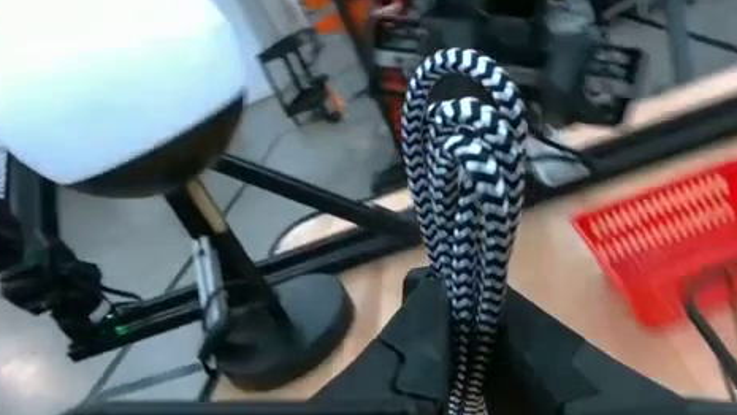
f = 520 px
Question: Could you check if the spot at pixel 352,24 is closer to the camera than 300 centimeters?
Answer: yes

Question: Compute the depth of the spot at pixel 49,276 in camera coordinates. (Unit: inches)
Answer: That's 26.0 inches.

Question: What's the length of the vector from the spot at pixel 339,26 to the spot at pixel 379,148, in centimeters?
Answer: Approximately 74.1 centimeters.

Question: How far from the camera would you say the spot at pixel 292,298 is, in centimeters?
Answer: 57.5 centimeters from the camera.

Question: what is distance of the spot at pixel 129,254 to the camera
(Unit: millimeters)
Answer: It's roughly 3902 millimeters from the lens.

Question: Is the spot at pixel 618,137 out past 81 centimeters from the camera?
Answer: no

